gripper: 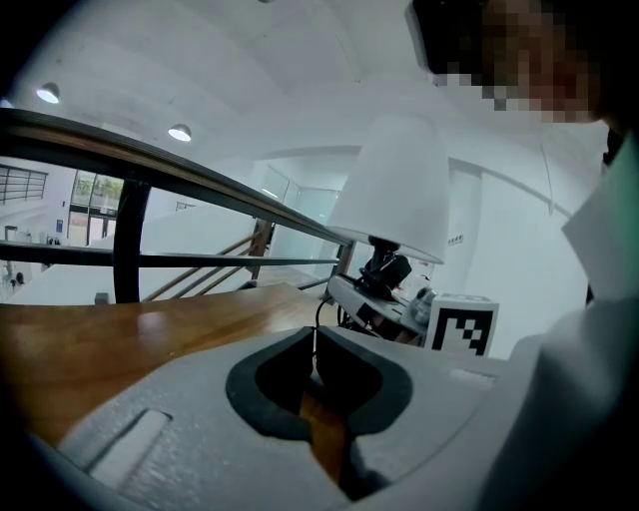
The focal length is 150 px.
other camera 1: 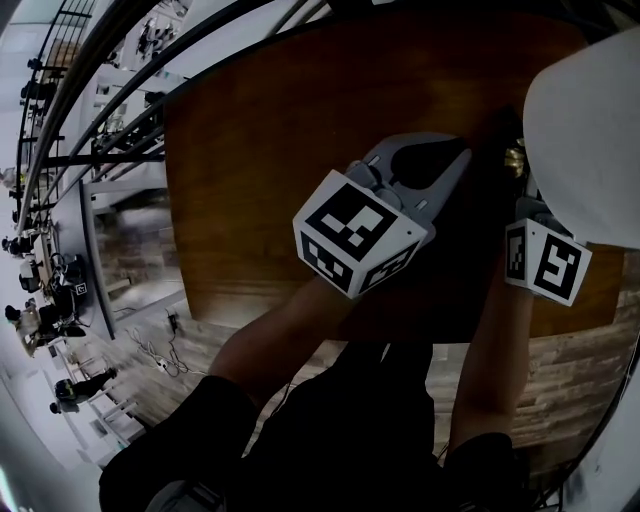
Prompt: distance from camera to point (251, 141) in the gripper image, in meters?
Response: 2.54 m

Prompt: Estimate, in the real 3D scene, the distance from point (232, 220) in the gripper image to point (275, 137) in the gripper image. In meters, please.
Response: 1.67 m

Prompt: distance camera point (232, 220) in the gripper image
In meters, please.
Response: 1.99 m

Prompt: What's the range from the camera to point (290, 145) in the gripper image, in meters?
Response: 2.06 m

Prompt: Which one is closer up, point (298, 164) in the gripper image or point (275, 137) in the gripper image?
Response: point (275, 137) in the gripper image

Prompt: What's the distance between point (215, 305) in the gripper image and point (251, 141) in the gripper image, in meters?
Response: 3.53 m

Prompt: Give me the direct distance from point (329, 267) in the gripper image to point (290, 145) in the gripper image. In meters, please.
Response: 2.90 m

